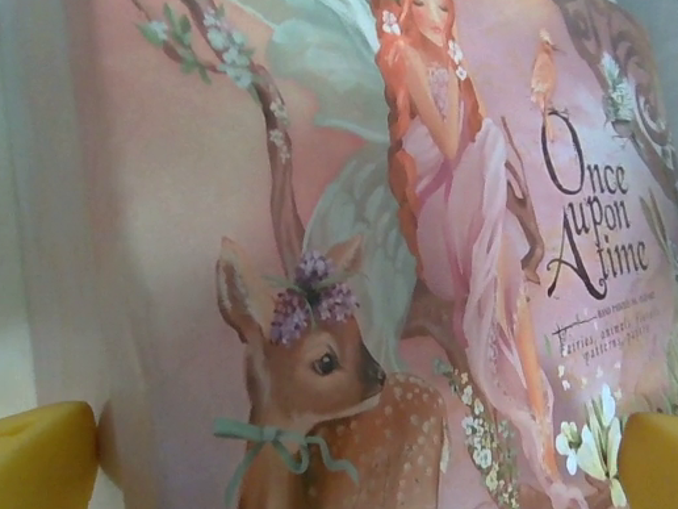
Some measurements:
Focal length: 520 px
What's the camera depth reading for point (668,334)? I need it in cm. Answer: 18.3 centimetres
What's the distance between point (381,292) and point (363,418)? I need it in cm. Answer: 2.3 centimetres
If I'm looking through this camera, how far away is point (170,105)? I need it in cm. Answer: 7.9 centimetres
Depth of point (300,343) from the viewer? I need it in cm. Answer: 8.3 centimetres
Depth estimate for point (347,158), please. I need it in cm. Answer: 9.6 centimetres
Estimate how far from the lens point (363,418) is. I need it in cm. Answer: 8.8 centimetres
Give me the direct distance from point (347,158) to point (300,343). I need it in cm. Answer: 3.5 centimetres
